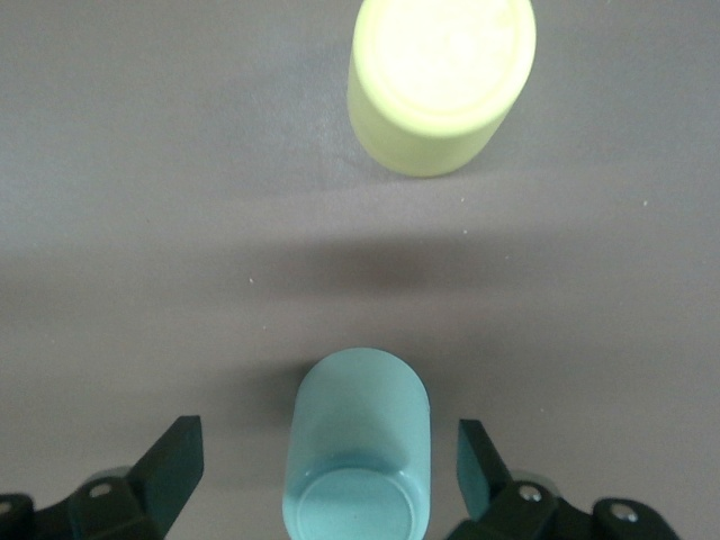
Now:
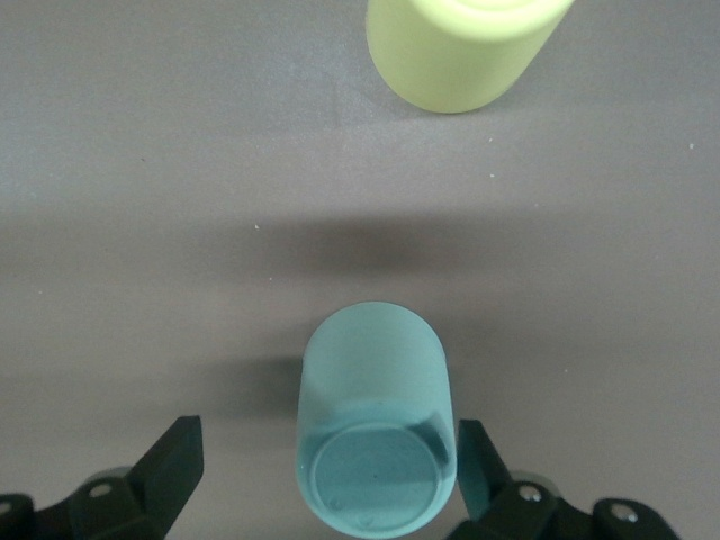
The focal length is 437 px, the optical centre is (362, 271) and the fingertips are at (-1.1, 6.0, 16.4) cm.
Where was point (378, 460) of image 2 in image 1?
[358, 502]
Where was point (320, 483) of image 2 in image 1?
[304, 522]
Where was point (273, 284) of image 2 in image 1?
[272, 311]
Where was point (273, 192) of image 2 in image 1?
[266, 247]
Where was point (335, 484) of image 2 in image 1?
[319, 523]
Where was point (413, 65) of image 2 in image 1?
[385, 145]
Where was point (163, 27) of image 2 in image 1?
[167, 106]
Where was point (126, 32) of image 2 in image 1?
[134, 111]
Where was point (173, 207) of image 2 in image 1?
[175, 260]
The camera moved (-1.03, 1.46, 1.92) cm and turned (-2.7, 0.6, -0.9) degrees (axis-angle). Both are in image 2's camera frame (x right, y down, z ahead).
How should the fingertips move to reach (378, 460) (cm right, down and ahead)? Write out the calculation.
In image 1: (358, 502)
Lens distortion: small
With the camera's turn undone = (358, 502) rotated by (2.7, -0.6, 0.9) degrees = (350, 476)
Shift in x = 350 − 378 = -28 px
Pixels from centre = 350 − 362 = -12 px
Depth = (focal length × move right − pixels from centre × move ahead) / shift = (437 × (-1.03) − (-12) × 1.92) / (-28) = (-450.11 − (-23.04)) / (-28) = -427.07 / (-28) = 15.3 cm
Right of the camera = (x − centre x) × depth / focal length = (378 − 362) × 15.3 / 437 = 0.6 cm
Down from the camera = (y − centre y) × depth / focal length = (460 − 271) × 15.3 / 437 = 6.6 cm
From the fingertips = (right, down, depth) − fingertips = (0.6, 6.6, 15.3) − (-1.1, 6.0, 16.4) = (1.7, 0.6, -1.1) cm
If I closed now, would that point be between the fingertips? yes
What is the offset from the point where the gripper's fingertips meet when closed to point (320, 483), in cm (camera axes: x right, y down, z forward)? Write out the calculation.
In image 1: (304, 522)
Lens distortion: small
With the camera's turn undone = (304, 522) rotated by (2.7, -0.6, 0.9) degrees = (297, 495)
Shift in x = 297 − 320 = -23 px
Pixels from centre = 297 − 362 = -65 px
Depth = (focal length × move right − pixels from centre × move ahead) / shift = (437 × (-1.03) − (-65) × 1.92) / (-23) = (-450.11 − (-124.8)) / (-23) = -325.31 / (-23) = 14.1 cm
Right of the camera = (x − centre x) × depth / focal length = (320 − 362) × 14.1 / 437 = -1.4 cm
Down from the camera = (y − centre y) × depth / focal length = (483 − 271) × 14.1 / 437 = 6.8 cm
From the fingertips = (right, down, depth) − fingertips = (-1.4, 6.8, 14.1) − (-1.1, 6.0, 16.4) = (-0.3, 0.8, -2.3) cm
If I closed now, would that point be between the fingertips? yes
